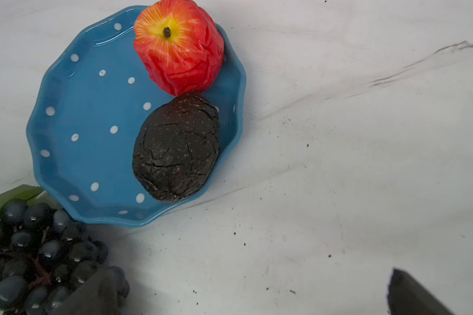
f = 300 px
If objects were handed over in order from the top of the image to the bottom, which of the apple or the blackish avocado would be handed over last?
the blackish avocado
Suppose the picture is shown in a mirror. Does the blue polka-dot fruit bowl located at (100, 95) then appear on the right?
yes
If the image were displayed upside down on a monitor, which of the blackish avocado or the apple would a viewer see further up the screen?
the blackish avocado
